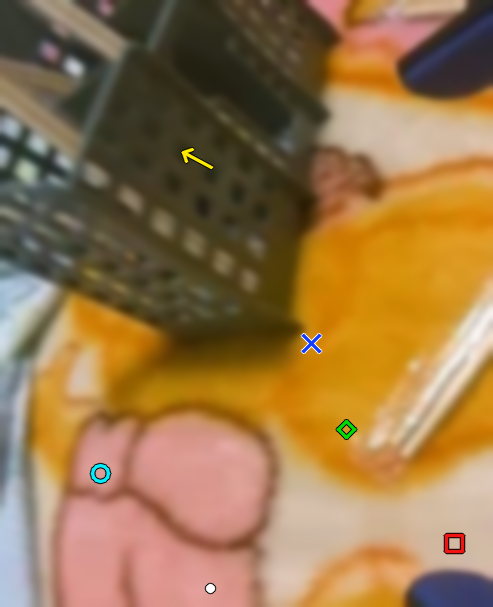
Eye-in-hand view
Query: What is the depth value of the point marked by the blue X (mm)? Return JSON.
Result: {"estimate_mm": 216}
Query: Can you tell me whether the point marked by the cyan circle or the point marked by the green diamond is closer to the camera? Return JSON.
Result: {"estimate": "point marked by the green diamond"}
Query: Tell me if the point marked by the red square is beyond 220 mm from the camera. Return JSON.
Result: {"estimate": false}
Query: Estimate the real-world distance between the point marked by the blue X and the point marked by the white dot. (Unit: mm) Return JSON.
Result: {"estimate_mm": 100}
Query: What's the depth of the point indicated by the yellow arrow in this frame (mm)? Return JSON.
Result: {"estimate_mm": 195}
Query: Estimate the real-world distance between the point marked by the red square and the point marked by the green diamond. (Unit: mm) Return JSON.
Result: {"estimate_mm": 55}
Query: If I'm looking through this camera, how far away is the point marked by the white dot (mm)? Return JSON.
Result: {"estimate_mm": 198}
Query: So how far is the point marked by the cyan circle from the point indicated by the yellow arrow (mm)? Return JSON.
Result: {"estimate_mm": 159}
